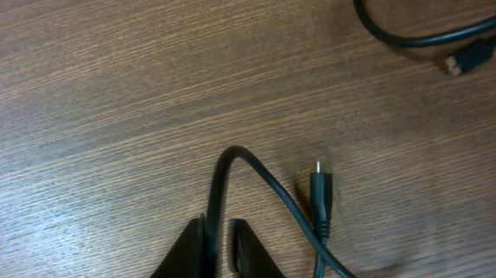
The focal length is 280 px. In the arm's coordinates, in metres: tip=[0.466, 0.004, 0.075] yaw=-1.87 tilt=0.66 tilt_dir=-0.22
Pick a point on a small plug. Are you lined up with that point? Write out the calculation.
Small plug: pixel (474, 53)
Spot straight below the gripper: (227, 216)
Error right in the image ≈ 0.160 m
Error up in the image ≈ 0.103 m
Image right, in the arm's axes = (cos(yaw), sin(yaw)) = (cos(-1.87), sin(-1.87)) = (-0.295, -0.956)
Image up, in the arm's axes = (-sin(yaw), cos(yaw)) = (0.956, -0.295)
Move = error right × image right + error up × image up = 0.160 × (-0.295, -0.956) + 0.103 × (0.956, -0.295) = (0.051, -0.183) m
Goal = tip + move = (0.466, 0.004) + (0.051, -0.183) = (0.517, -0.179) m
Distance to move = √(0.051² + (-0.183)²) = 0.190 m
Lined up (within 0.02 m)? 0.190 ≥ 0.02, so no
